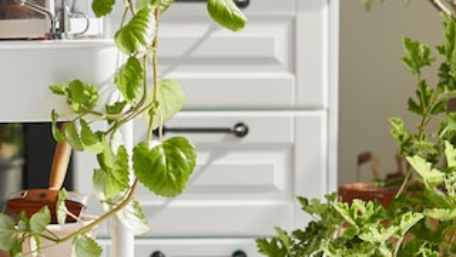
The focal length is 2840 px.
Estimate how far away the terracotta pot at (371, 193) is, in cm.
347.8
